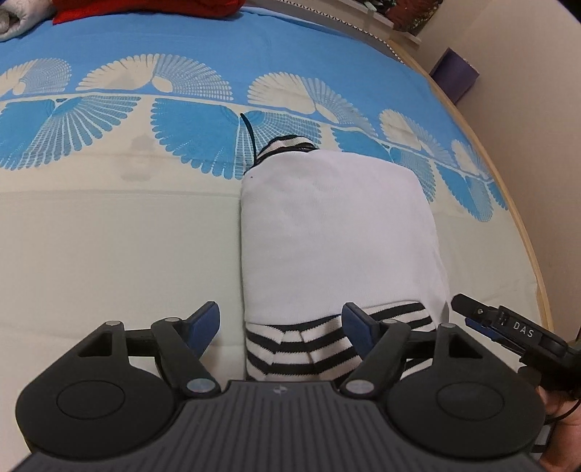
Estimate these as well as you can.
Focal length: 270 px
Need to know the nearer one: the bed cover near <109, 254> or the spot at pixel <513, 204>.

bed cover near <109, 254>

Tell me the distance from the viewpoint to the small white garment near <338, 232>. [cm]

21.4

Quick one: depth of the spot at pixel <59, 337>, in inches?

6.6

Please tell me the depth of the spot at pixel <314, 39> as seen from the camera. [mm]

681

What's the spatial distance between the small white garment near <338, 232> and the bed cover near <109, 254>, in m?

0.214

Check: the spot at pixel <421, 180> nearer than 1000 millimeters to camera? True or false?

True.

